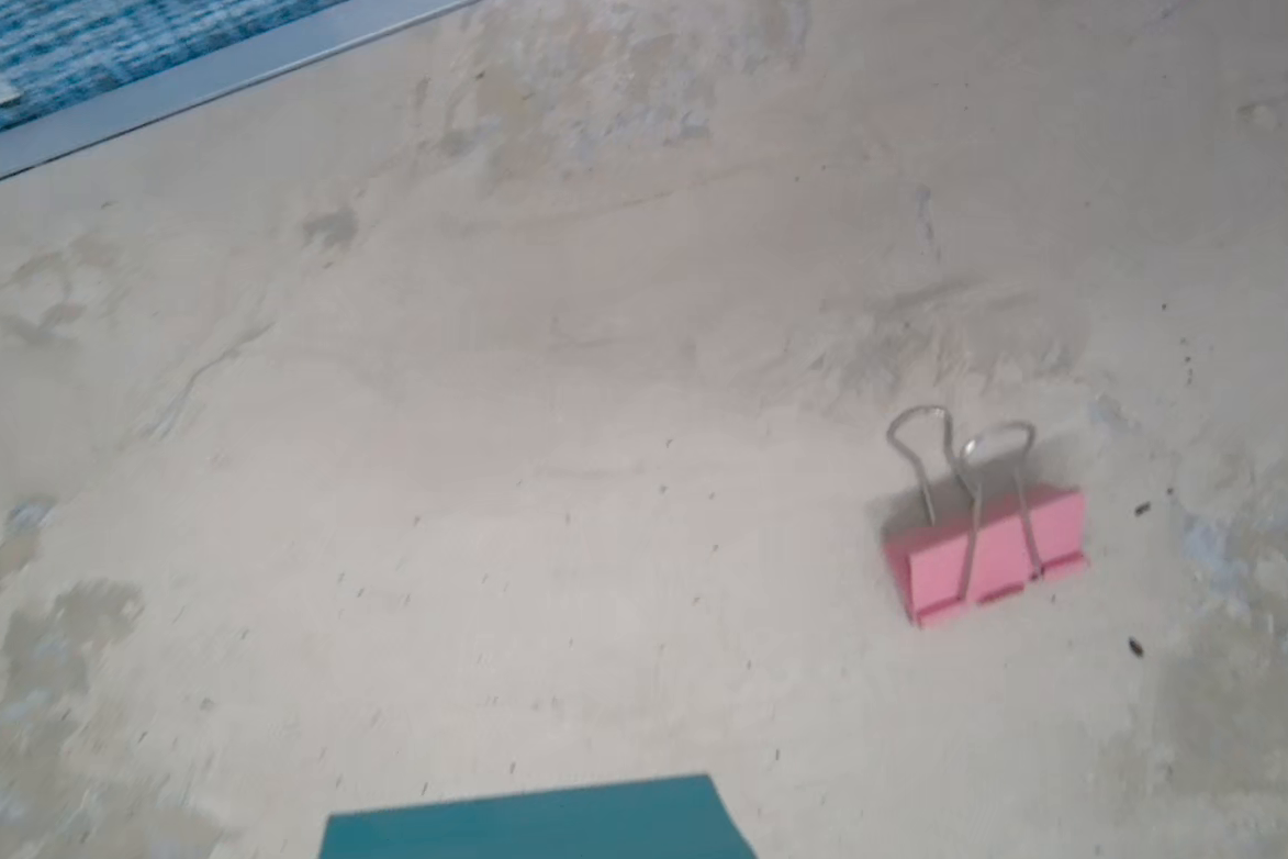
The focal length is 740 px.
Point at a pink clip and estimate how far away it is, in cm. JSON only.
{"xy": [967, 561], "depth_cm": 21.7}
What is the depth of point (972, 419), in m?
0.239
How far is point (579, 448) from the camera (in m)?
0.260
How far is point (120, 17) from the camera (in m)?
0.318
